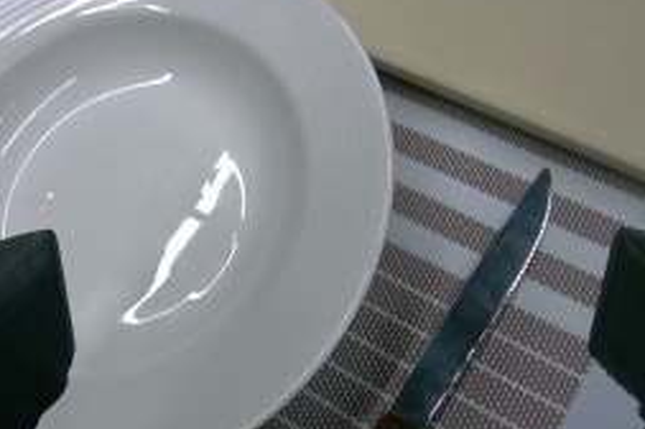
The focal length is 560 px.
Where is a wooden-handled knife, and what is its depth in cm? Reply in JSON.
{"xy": [439, 379], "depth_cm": 18.7}
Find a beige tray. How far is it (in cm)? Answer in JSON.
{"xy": [615, 67], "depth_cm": 21.0}
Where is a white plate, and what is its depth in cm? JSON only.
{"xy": [105, 205], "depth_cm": 22.7}
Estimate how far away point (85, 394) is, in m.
0.192
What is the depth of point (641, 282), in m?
0.081
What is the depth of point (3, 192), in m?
0.233
